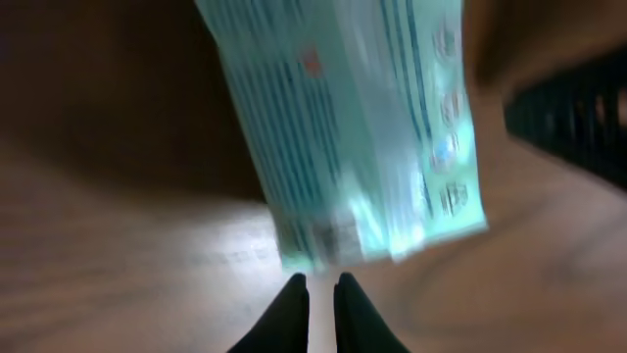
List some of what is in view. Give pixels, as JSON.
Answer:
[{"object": "mint-green wipes packet", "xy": [358, 146]}]

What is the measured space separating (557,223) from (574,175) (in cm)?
2.6

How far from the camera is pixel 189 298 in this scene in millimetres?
126

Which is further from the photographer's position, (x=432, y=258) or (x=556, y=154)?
(x=432, y=258)

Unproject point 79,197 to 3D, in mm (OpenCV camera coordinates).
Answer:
(-78, 7, 103)

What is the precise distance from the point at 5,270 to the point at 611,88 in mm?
190

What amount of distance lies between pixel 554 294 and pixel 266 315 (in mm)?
187

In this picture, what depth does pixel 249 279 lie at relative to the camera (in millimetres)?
129

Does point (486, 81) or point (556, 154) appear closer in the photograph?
point (556, 154)

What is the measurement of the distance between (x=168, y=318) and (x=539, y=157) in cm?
17.4

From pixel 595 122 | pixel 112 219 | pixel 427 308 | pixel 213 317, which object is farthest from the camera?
pixel 427 308

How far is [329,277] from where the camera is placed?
0.452ft

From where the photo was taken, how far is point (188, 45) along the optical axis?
9.6 cm

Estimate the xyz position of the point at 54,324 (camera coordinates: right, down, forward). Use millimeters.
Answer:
(-97, 54, 116)

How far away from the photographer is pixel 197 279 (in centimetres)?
12.4

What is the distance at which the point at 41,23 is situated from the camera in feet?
0.28

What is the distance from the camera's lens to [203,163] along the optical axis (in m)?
0.11

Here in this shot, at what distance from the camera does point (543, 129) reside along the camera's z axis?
96 millimetres
